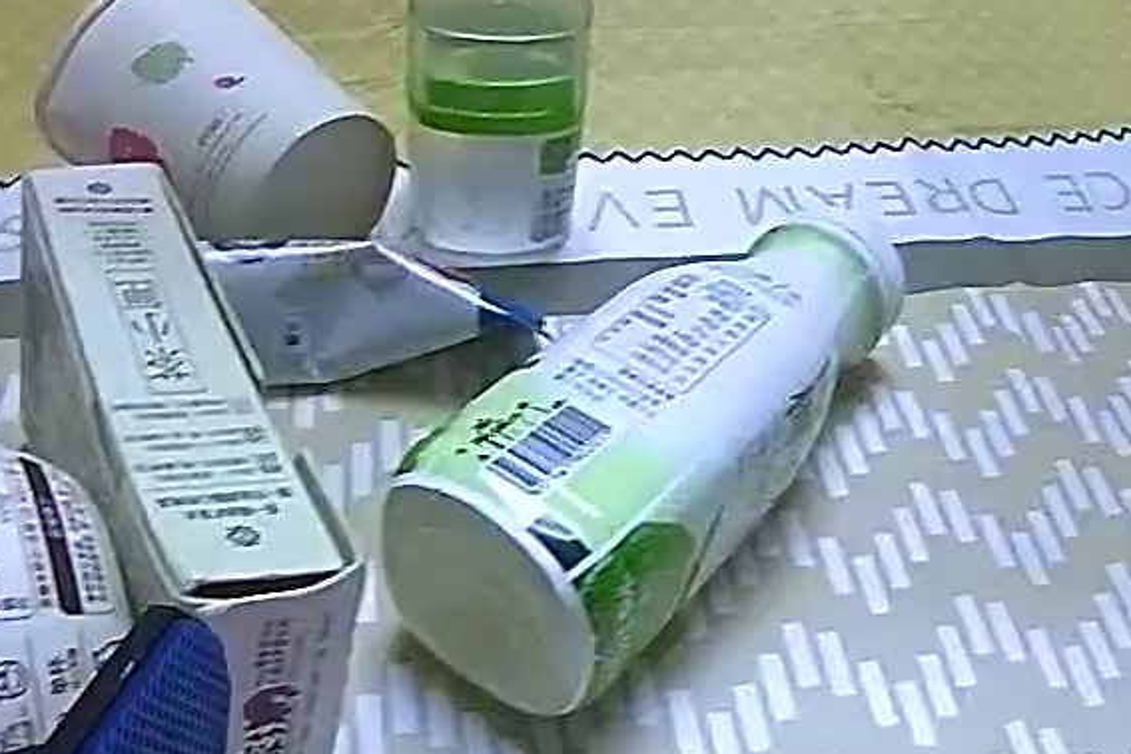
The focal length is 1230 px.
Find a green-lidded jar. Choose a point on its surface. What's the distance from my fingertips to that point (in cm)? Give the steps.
Where the fingertips would meet: at (708, 611), depth: about 13.1 cm
Green-lidded jar: at (495, 74), depth: about 31.3 cm
Forward = object depth - fingertip depth = 31.3 - 13.1 = 18.2 cm
Right of the fingertips: about -5.6 cm
Down from the fingertips: about -9.1 cm
Straight-line distance = sqrt(forward^2 + right^2 + down^2) = sqrt(18.2^2 + (-5.6)^2 + (-9.1)^2) = 21.1 cm
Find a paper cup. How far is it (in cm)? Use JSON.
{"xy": [174, 74], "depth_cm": 29.8}
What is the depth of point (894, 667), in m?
0.257
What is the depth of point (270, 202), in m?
0.293
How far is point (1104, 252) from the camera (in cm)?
39.0
